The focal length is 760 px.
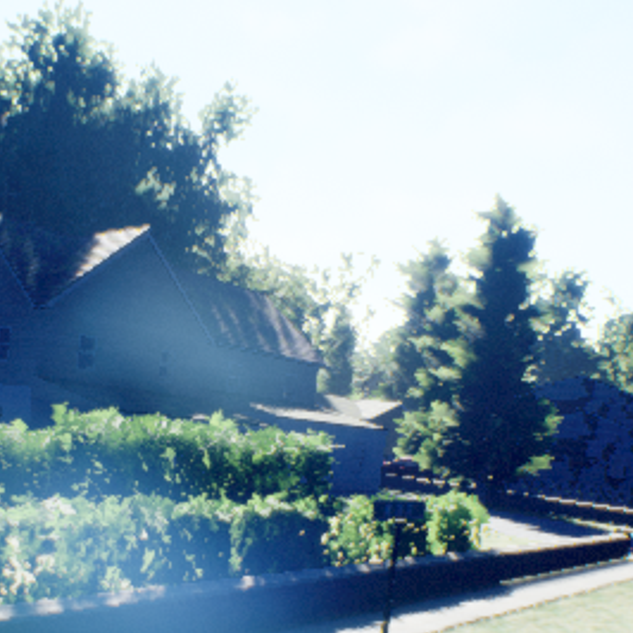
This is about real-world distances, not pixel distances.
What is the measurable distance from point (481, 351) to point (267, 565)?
32.3m

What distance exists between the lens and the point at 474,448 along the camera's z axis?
41416mm

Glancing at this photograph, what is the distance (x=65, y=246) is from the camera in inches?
1436

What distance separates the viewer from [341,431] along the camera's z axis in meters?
39.8

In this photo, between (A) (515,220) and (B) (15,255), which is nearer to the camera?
(B) (15,255)

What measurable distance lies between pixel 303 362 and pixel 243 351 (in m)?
5.30

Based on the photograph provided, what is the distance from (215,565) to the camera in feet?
35.2

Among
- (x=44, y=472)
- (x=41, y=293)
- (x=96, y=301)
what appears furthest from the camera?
(x=96, y=301)

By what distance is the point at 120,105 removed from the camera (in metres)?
50.3

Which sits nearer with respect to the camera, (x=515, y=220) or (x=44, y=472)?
(x=44, y=472)

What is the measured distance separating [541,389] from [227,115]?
121 ft

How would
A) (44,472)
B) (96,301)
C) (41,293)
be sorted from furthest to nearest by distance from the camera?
(96,301) > (41,293) > (44,472)

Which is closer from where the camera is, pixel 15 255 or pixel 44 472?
pixel 44 472

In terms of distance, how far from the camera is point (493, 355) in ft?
136

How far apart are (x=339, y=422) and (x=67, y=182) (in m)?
25.9

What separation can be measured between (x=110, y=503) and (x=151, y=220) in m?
37.5

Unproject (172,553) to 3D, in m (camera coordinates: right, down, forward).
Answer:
(-1.96, 3.24, 9.91)

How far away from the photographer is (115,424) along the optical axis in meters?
16.6

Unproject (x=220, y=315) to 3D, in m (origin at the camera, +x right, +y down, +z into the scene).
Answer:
(-5.50, 0.07, 42.34)

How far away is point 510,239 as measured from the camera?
42.5m

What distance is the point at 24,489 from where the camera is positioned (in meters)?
17.6

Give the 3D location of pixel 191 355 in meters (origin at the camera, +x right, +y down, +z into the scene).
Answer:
(-6.36, 2.04, 37.82)

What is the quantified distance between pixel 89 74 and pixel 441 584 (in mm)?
43582
